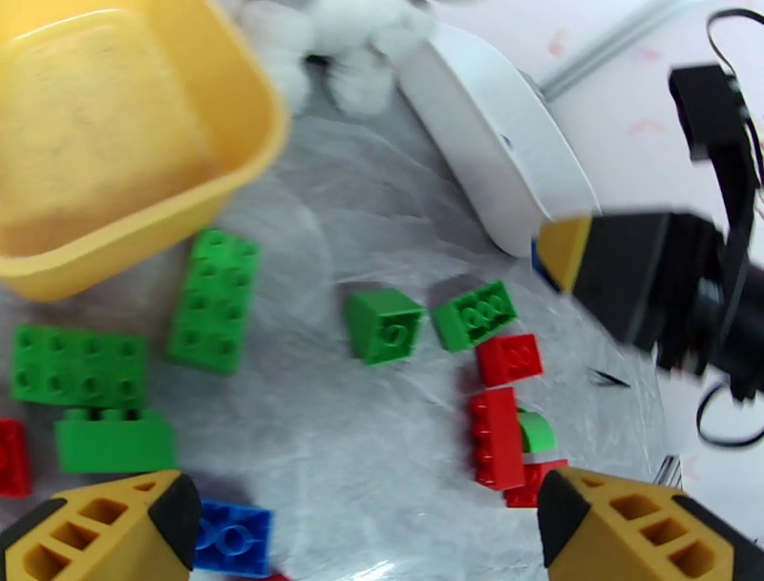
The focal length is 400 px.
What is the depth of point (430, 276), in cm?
27.4
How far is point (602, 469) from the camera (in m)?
0.330
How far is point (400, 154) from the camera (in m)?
0.302
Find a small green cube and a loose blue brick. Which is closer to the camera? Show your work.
Small green cube: at (382, 327), depth ≈ 21.4 cm
Loose blue brick: at (234, 537), depth ≈ 13.6 cm
Compare the depths: 13.6 < 21.4
Closer: loose blue brick
